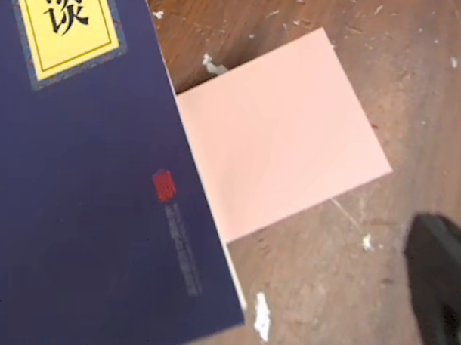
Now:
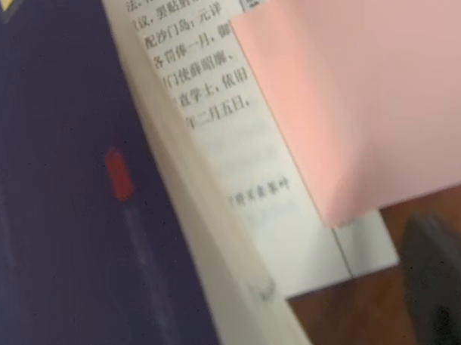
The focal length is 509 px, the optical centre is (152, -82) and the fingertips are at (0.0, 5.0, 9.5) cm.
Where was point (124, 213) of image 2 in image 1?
[164, 208]
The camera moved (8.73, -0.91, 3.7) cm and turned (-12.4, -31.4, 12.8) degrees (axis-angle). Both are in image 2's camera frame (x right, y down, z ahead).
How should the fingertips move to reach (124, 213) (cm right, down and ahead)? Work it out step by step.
Same point in image 1: (164, 208)
Lens distortion: small
With the camera's turn undone = (164, 208) rotated by (12.4, 31.4, -12.8) degrees = (525, 75)
Disparity in x = 525 - 124 = 401 px
Pixels from centre = 525 - 152 = 373 px
Depth = (focal length × move right - pixels from centre × move ahead) / disparity = (509 × 8.73 - 373 × 3.7) / 401 = (4443.57 - 1380.1) / 401 = 3063.47 / 401 = 7.6 cm
Right of the camera ≈ -0.4 cm
Down from the camera ≈ 4.1 cm
From the fingertips = (right, down, depth) - fingertips = (-0.4, 4.1, 7.6) - (0.0, 5.0, 9.5) = (-0.4, -0.9, -1.9) cm
Between the fingers? maybe
